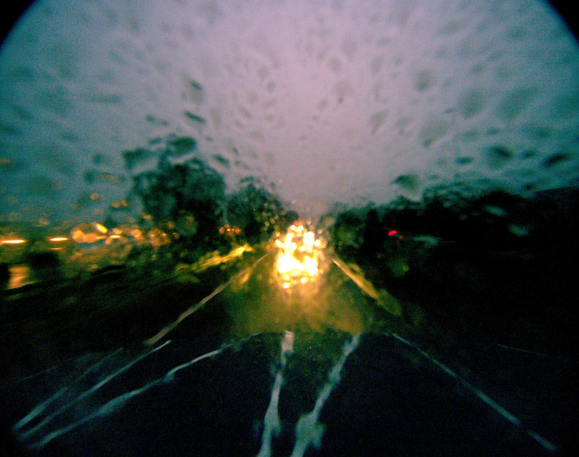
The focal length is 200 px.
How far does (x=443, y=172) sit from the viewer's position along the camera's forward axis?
11913mm

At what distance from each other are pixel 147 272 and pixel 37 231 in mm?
27243

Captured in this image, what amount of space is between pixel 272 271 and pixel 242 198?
1534 centimetres

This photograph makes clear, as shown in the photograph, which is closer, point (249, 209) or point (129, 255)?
point (249, 209)

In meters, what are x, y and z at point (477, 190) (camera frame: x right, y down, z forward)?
(10.20, -2.18, 11.13)

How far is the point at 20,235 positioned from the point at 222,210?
122 feet

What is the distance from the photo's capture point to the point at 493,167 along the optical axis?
34.3 ft

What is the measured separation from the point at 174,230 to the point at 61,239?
3907cm

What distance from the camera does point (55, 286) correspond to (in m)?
11.8

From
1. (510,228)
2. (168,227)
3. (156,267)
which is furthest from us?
(156,267)

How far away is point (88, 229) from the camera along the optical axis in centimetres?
3666

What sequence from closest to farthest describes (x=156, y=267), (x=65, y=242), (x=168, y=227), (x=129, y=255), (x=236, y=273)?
(x=236, y=273)
(x=168, y=227)
(x=156, y=267)
(x=129, y=255)
(x=65, y=242)

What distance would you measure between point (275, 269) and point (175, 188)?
270 inches

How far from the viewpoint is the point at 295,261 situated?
13.5 meters

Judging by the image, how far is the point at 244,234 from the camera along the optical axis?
23.6m

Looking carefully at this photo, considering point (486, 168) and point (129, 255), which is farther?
point (129, 255)

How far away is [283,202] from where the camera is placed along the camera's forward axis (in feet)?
115

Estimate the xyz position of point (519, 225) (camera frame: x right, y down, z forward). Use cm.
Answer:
(1357, -29, 1207)

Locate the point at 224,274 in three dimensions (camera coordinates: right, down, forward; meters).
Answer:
(-2.63, 1.73, 8.04)

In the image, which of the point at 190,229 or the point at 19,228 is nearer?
the point at 190,229

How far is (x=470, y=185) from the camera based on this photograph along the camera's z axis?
11329 millimetres

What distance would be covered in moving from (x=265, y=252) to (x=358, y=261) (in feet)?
24.4

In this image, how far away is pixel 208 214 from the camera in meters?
9.28
